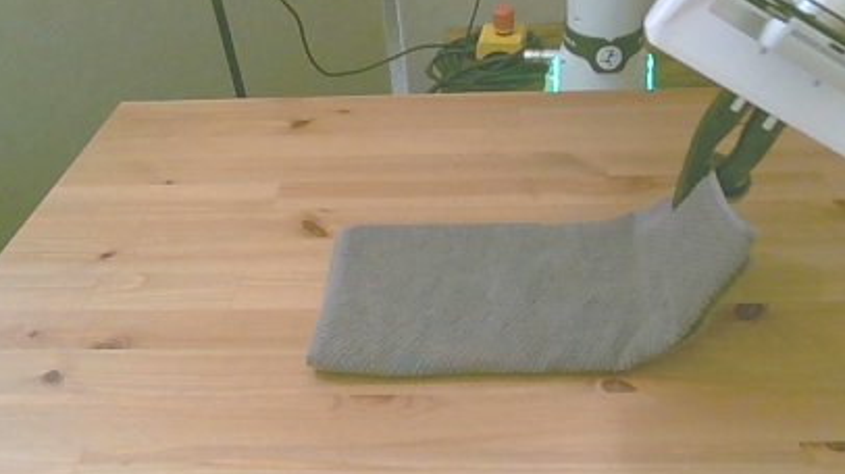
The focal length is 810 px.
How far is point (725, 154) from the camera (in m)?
0.60
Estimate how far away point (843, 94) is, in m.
0.57
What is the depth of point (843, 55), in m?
0.56
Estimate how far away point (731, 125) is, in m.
0.59
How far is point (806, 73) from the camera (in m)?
0.56
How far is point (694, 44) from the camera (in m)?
0.57
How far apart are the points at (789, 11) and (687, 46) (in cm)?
7.1
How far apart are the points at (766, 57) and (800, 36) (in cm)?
2.6
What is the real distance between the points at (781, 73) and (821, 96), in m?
0.03
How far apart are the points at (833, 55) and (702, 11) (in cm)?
9.6
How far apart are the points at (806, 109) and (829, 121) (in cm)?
1.9
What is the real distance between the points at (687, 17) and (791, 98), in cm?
9.5
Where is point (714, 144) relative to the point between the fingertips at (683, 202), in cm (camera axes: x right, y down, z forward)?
1.6, -4.5, -2.9
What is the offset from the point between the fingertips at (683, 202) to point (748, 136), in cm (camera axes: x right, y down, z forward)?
3.9, -5.1, -3.4
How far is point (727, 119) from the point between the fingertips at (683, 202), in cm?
7.6
